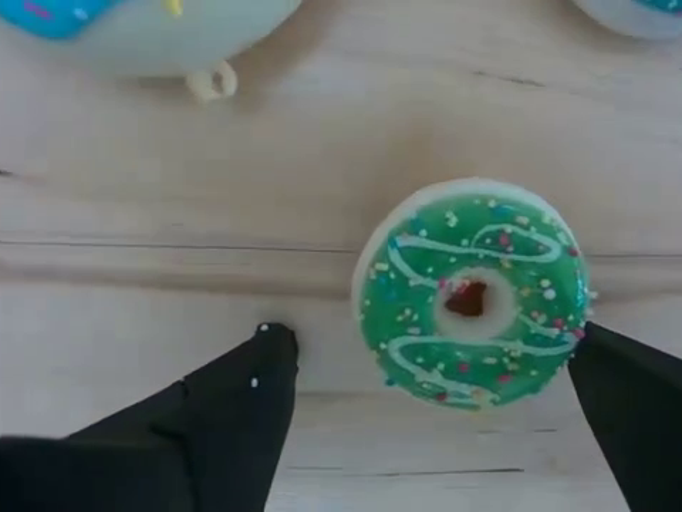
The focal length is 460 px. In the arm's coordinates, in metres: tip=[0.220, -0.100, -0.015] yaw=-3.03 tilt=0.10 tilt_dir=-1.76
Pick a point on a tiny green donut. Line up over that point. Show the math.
Tiny green donut: at (475, 235)
Going straight down, the gripper lands at: (432, 339)
Offset right in the image ≈ 0.005 m
Offset up in the image ≈ 0.028 m
Image right, in the arm's axes = (cos(yaw), sin(yaw)) = (cos(-3.03), sin(-3.03)) = (-0.994, -0.111)
Image up, in the arm's axes = (-sin(yaw), cos(yaw)) = (0.111, -0.994)
Move = offset right × image right + offset up × image up = 0.005 × (-0.994, -0.111) + 0.028 × (0.111, -0.994) = (-0.002, -0.028) m
New position = tip + move = (0.220, -0.100) + (-0.002, -0.028) = (0.218, -0.128) m
Length of the move = √((-0.002)² + (-0.028)²) = 0.028 m
Lined up to begin with (within 0.02 m)? 0.028 ≥ 0.02, so no
